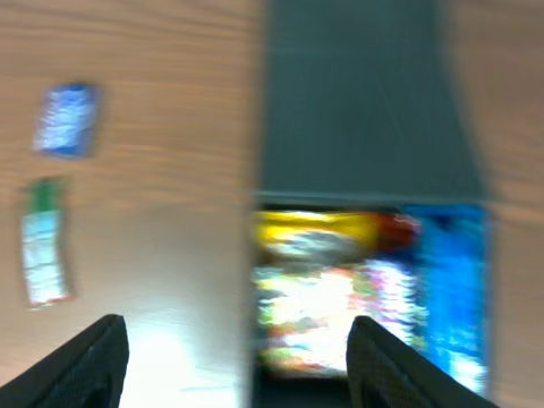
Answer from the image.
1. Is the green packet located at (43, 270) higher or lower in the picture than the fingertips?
higher
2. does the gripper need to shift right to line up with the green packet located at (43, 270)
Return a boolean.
false
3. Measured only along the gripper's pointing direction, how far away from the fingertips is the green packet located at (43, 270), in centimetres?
~26.7 cm
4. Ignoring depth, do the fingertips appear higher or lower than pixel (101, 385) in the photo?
higher
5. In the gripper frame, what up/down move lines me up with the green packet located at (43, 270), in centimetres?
down: 17.6 cm
